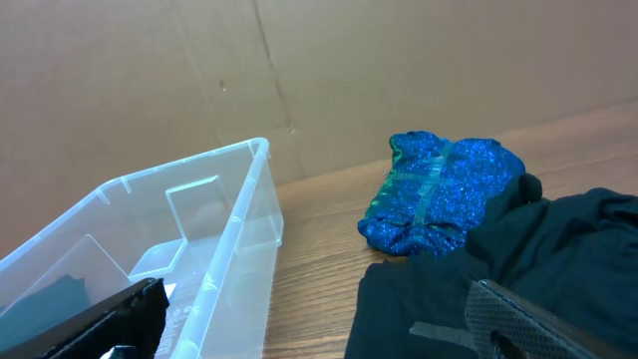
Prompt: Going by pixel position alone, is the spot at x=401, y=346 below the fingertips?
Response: Yes.

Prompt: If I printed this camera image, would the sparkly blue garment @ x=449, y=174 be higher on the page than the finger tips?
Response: Yes.

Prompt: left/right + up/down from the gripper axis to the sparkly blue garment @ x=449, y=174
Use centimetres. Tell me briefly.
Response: Go 16.6 cm to the right and 9.3 cm down.

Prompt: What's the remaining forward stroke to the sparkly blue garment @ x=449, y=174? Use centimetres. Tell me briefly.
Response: 30.2 cm along the approach axis.

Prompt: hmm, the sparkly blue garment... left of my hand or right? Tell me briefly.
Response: Right, no doubt.

